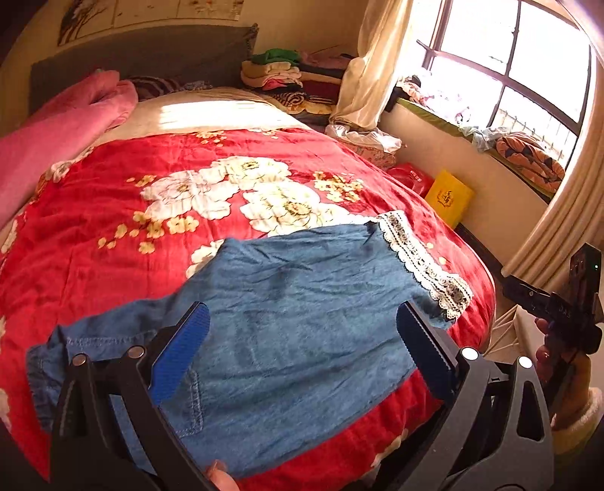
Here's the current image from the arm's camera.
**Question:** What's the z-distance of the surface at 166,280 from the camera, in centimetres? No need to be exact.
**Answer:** 22

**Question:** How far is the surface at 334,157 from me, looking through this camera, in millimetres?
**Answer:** 579

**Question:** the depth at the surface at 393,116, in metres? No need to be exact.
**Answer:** 1.67

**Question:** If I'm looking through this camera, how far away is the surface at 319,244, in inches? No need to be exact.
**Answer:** 11

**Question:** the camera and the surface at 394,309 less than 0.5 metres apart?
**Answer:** Yes.

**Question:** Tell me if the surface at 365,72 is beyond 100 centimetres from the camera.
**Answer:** Yes.

